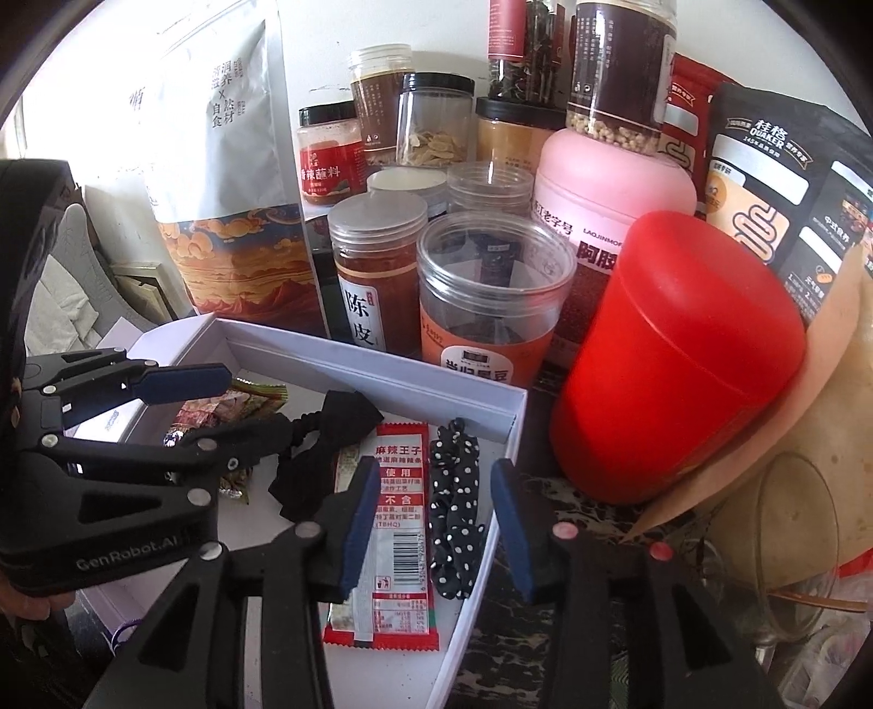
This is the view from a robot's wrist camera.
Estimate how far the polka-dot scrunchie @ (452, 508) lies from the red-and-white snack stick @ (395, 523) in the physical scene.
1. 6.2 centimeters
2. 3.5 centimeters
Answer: 2
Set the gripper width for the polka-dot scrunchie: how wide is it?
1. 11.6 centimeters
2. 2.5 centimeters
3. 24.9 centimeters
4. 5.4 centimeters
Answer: 2
